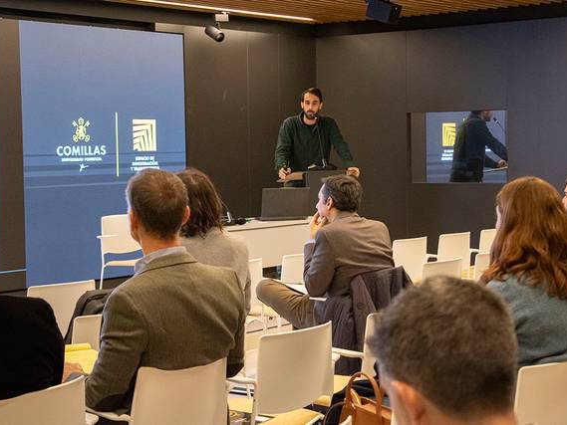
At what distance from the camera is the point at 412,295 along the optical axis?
1.42 meters

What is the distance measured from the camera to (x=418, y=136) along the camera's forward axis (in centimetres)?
1264

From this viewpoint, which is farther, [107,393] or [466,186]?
[466,186]

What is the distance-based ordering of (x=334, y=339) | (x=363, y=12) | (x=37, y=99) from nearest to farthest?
(x=334, y=339) → (x=37, y=99) → (x=363, y=12)

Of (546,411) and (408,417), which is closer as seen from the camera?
(408,417)

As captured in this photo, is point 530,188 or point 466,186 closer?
point 530,188

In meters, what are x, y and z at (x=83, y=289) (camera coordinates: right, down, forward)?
(-1.18, 0.45, 5.44)

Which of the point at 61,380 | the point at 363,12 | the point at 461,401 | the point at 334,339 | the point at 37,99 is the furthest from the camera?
the point at 363,12

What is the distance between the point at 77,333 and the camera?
4496mm

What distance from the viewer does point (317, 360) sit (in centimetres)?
417

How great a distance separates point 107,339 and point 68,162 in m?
7.28

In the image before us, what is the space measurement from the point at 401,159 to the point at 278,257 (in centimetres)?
395

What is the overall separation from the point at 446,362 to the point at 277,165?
921 centimetres

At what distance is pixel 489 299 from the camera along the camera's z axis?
1432 mm

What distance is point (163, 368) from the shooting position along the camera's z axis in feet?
10.9

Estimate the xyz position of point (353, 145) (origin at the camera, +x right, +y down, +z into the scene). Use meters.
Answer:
(0.98, -0.94, 12.97)

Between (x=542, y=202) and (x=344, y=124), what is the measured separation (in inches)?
377

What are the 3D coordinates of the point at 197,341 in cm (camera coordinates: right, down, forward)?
(-31, 47, 335)

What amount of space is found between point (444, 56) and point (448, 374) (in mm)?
11248

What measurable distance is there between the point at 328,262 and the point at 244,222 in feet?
12.3

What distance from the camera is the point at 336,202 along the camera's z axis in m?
5.72

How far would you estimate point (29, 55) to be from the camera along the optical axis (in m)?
9.84

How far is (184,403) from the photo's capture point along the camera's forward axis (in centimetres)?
336
